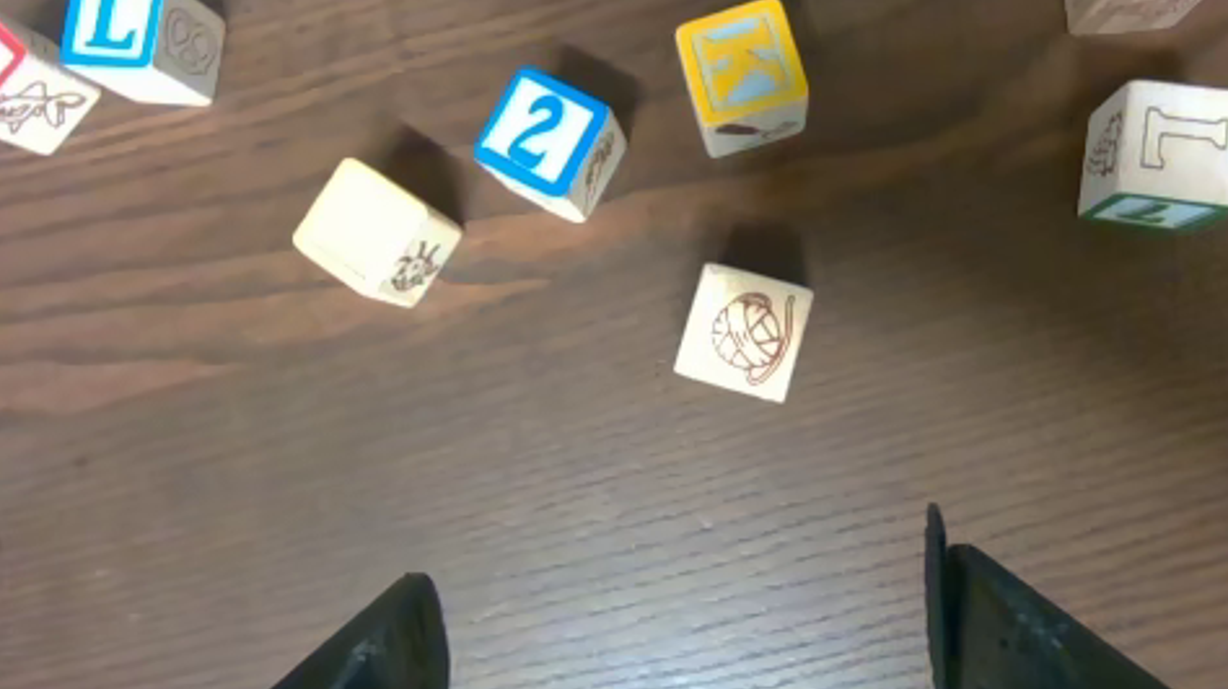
Which side of the image should the pale-topped wooden cube located at 374,234 move toward to become horizontally centred? Answer: right
The direction from the drawing-faced cube located at 143,34 to the pale-topped wooden cube located at 374,234 in the image: down or up? Answer: down
From this view, does the pale-topped wooden cube located at 374,234 appear narrower than 8.9 cm? Answer: yes
Horizontally in the photo, is the path from the drawing-faced cube located at 143,34 to the pale-topped wooden cube located at 374,234 to the right or to the left? Answer: right
